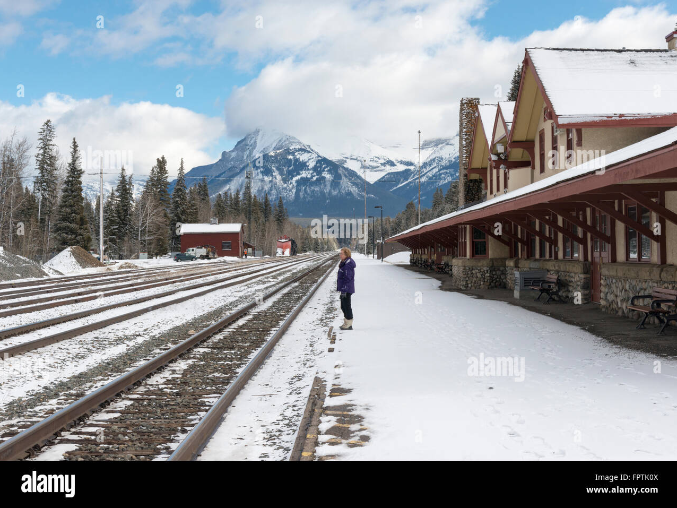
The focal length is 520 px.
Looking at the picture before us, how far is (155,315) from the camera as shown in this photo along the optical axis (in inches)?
567

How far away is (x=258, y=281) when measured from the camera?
29.1m

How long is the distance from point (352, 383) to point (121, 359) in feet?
13.6

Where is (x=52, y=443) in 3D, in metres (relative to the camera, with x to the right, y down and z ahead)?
(-2.71, 1.80, 4.98)

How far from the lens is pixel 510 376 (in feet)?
23.9

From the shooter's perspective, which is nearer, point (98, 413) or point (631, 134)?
point (98, 413)

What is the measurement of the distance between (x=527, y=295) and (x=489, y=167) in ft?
37.0

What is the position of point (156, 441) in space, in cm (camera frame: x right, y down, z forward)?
(-173, 178, 499)

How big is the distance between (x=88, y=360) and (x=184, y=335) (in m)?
2.42

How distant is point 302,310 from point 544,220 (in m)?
7.54

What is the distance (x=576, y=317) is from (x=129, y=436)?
1135 centimetres

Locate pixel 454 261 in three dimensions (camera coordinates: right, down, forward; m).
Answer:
(5.69, 0.37, 25.69)

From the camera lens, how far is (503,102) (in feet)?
77.9

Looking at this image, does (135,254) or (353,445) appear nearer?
(353,445)

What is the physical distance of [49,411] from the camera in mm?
5952

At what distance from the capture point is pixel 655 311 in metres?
10.1

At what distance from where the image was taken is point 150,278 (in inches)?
1184

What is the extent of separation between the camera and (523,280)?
17.9 m

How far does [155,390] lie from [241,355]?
93.5 inches

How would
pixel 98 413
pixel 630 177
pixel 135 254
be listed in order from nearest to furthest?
pixel 98 413
pixel 630 177
pixel 135 254

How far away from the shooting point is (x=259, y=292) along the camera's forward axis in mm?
21647

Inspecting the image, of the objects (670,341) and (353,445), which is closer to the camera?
(353,445)

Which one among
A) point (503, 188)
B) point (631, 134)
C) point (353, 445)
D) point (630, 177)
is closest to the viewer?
point (353, 445)
